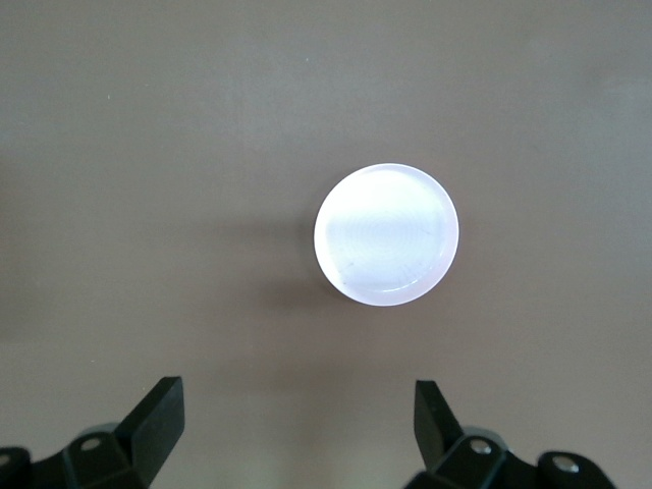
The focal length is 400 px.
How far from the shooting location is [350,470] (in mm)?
590

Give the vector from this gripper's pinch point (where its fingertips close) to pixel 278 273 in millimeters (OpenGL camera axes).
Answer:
(-55, 24, -356)

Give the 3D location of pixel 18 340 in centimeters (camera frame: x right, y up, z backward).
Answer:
(-41.3, -12.6, -52.1)

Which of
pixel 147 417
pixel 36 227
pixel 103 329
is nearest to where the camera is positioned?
pixel 147 417

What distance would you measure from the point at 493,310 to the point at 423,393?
457 mm

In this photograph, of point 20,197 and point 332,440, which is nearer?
point 20,197

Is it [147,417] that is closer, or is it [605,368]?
[147,417]

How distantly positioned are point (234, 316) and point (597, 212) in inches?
19.88

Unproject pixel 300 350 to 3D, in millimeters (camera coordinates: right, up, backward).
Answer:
(-40, -145, -545)

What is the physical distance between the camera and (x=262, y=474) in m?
0.58

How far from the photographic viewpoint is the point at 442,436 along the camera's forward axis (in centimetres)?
11.3

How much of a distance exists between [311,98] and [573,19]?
1.073 feet

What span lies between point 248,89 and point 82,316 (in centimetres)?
36.7

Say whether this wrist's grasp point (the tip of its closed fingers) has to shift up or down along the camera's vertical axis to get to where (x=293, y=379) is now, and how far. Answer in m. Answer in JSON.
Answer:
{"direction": "down", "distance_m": 0.128}

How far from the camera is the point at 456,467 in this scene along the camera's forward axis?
97 mm

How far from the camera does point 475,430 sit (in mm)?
570

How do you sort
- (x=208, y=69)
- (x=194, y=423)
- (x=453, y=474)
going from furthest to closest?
(x=194, y=423), (x=208, y=69), (x=453, y=474)

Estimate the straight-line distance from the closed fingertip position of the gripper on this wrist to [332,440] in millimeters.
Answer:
472

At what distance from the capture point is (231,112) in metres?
0.47

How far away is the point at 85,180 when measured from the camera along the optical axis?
0.48 meters

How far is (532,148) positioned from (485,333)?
25.7 centimetres

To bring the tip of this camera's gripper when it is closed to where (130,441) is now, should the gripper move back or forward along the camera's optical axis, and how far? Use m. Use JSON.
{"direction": "back", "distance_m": 0.051}

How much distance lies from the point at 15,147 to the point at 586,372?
81.9 centimetres

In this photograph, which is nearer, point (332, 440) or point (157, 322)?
point (157, 322)

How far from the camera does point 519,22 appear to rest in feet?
1.53

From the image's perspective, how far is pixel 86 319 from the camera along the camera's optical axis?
1.705 ft

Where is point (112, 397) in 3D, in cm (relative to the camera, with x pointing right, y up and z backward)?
(-30.2, -21.2, -54.5)
